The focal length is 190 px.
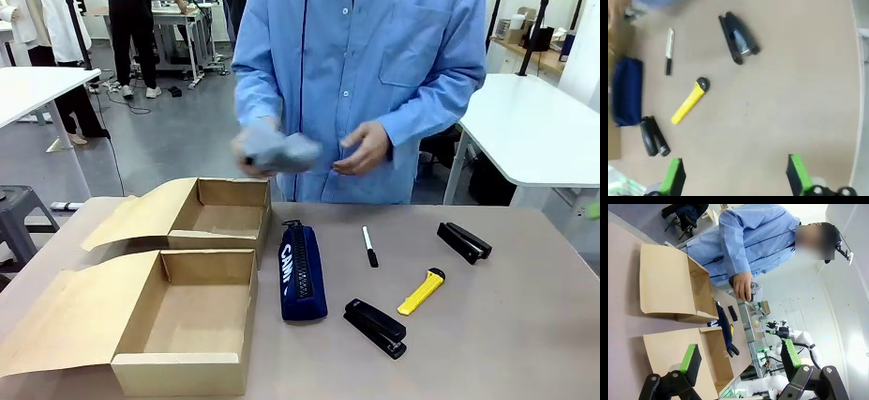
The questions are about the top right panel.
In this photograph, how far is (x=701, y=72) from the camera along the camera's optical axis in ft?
1.436

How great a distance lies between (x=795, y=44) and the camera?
0.348 metres

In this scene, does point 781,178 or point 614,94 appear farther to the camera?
point 614,94

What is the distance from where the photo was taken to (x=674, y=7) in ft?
1.693

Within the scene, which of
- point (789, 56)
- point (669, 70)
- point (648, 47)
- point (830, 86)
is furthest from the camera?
point (648, 47)

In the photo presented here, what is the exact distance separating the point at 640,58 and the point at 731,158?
44.1 cm

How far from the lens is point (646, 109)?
0.515 m

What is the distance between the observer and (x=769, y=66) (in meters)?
0.368

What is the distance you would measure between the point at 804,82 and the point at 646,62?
46.6 cm

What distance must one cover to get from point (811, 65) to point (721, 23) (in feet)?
0.688

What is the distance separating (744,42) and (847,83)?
0.697 ft

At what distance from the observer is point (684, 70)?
18.24 inches

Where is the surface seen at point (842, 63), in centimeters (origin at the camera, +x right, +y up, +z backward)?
(19.2, 6.5, -30.7)

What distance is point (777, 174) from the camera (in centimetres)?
33.9

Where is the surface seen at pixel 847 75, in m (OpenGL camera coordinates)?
(0.197, 0.044, -0.302)

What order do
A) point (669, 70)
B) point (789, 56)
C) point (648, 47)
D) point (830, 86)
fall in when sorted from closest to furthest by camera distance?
point (830, 86) → point (789, 56) → point (669, 70) → point (648, 47)

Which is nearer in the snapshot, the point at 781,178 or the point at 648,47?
the point at 781,178

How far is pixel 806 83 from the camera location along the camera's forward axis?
333 millimetres

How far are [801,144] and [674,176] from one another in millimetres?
269

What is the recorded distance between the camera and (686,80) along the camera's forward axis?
0.457 m

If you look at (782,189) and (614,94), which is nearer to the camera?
(782,189)

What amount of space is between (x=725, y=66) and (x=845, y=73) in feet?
0.813

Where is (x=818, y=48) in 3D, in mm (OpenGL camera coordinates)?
(152, 95, -328)
